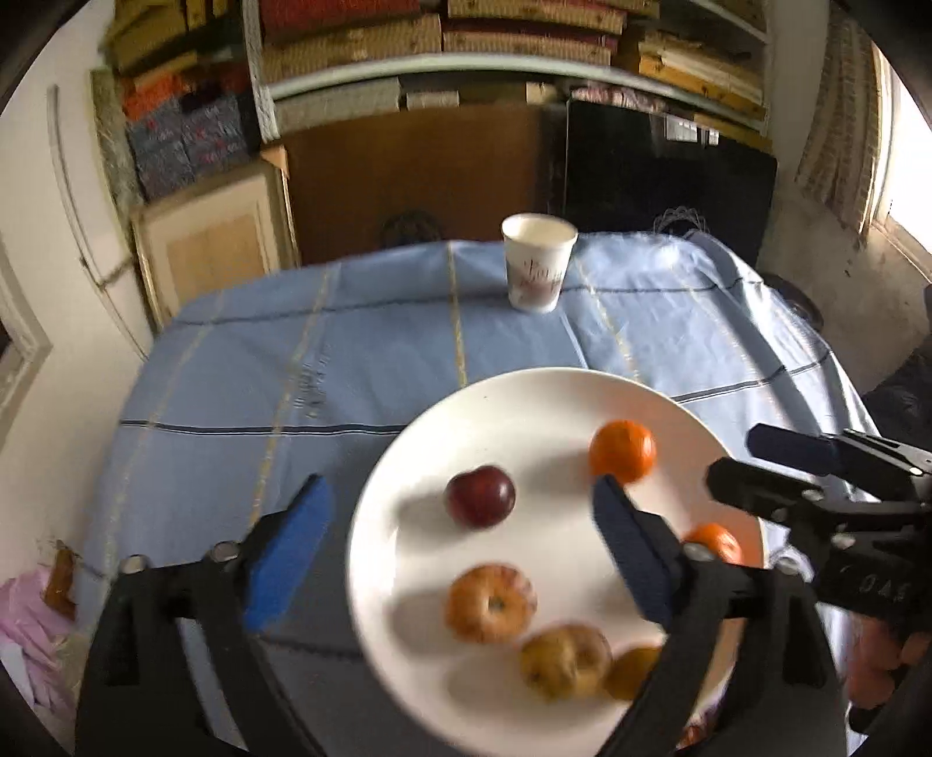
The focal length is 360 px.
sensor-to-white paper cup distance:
31.5 centimeters
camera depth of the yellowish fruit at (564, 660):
12.0 centimeters
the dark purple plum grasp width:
4.0 centimeters
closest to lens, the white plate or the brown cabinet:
The white plate
